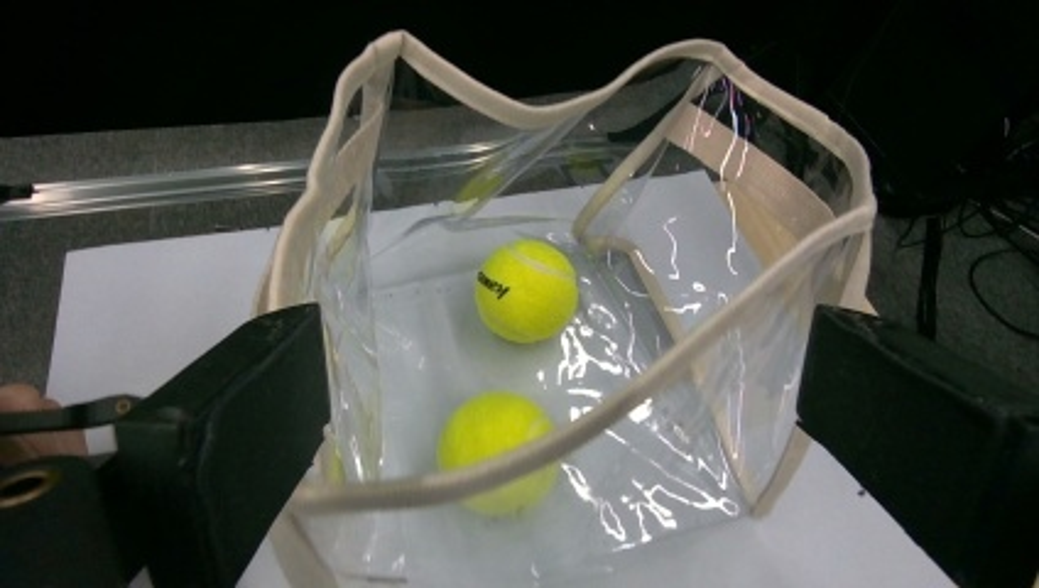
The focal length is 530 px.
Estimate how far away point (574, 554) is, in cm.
30.3
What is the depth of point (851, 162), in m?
0.266
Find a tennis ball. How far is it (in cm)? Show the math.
Pixel: (525, 275)
Endpoints: (476, 291), (577, 291)
Apparent size = 577 - 476 = 101 px
Real size ≈ 6.4 cm
Distance from the camera = focal length · real size / apparent size = 530 · 6.4 / 101 = 33.6 cm
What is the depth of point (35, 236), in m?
1.111
